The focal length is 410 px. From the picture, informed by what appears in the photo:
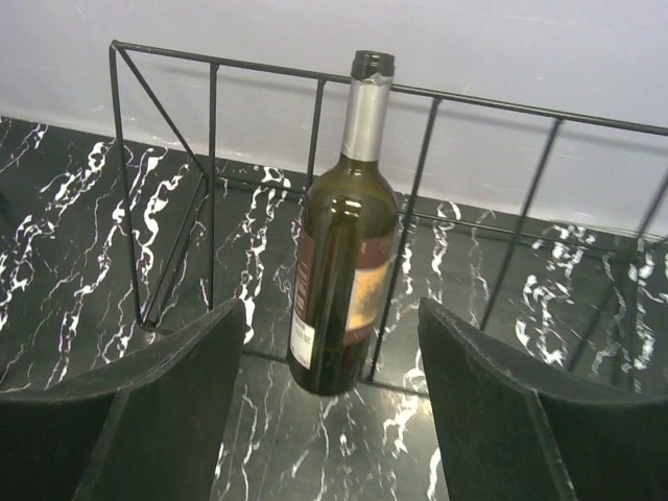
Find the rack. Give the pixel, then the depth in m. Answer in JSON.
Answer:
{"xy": [213, 157], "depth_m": 0.344}

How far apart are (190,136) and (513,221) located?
40.4 centimetres

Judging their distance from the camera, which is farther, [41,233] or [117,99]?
[41,233]

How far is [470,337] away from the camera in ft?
0.341

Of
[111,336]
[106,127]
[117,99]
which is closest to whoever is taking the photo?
[117,99]

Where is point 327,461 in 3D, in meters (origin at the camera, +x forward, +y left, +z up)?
(0.405, 0.007, -0.206)

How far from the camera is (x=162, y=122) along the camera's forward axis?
0.495 meters

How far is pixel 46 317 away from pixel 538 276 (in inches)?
22.06

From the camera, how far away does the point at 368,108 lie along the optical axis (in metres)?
0.271

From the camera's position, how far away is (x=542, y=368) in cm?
8.5

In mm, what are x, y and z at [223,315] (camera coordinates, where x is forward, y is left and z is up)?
(122, 33, -18)

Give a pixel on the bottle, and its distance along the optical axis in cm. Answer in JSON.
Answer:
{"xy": [339, 261], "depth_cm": 30.6}

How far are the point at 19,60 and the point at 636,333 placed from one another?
73.3 centimetres

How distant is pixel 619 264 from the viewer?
454 mm

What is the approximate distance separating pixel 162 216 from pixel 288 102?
0.215 m

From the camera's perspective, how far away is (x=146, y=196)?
20.00 inches

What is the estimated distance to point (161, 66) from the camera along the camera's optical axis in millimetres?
401

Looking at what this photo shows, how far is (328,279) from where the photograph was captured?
31.6 cm

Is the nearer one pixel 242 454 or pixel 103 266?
pixel 242 454

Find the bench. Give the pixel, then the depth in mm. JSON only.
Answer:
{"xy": [84, 209], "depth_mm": 506}
